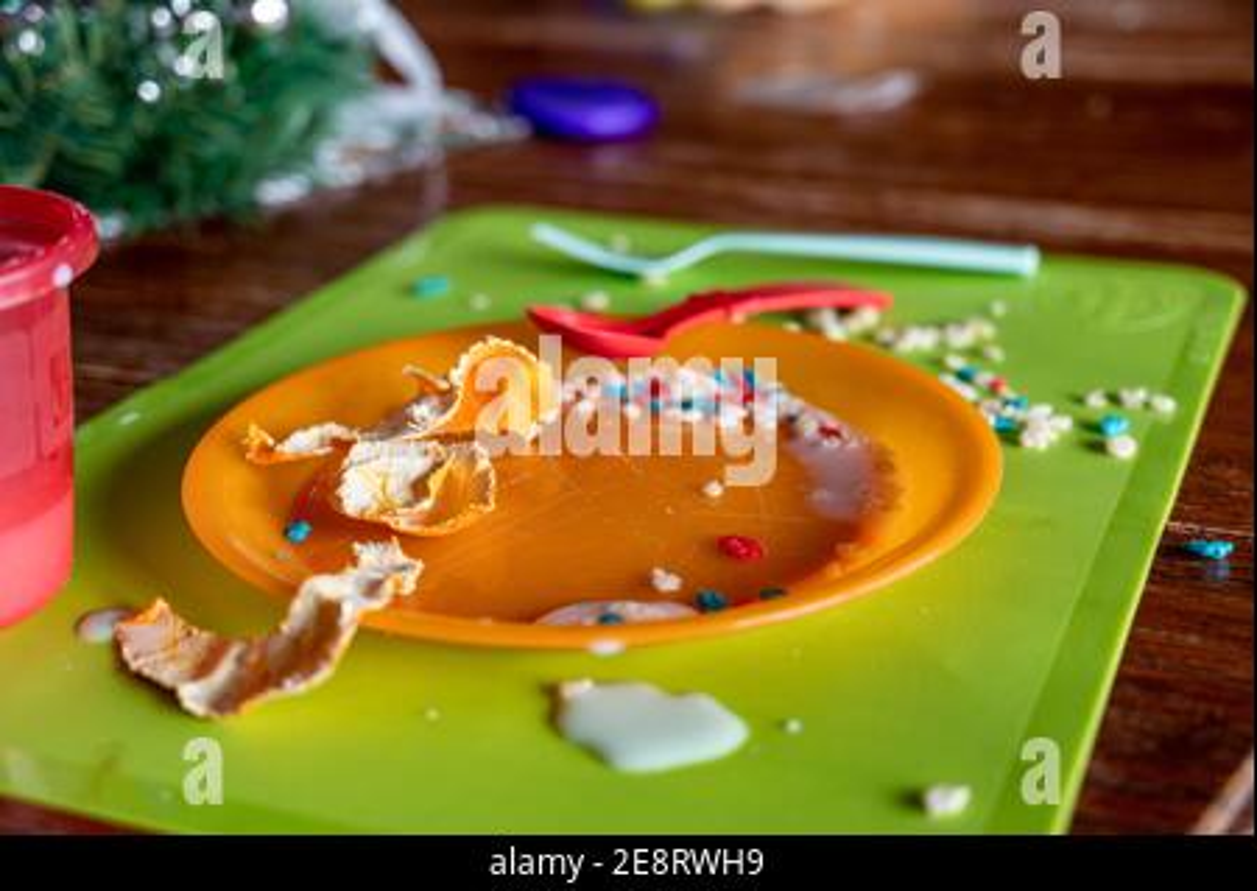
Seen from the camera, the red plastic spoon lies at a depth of 71.7 cm.
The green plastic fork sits 80.0 cm from the camera.
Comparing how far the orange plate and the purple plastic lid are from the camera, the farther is the purple plastic lid.
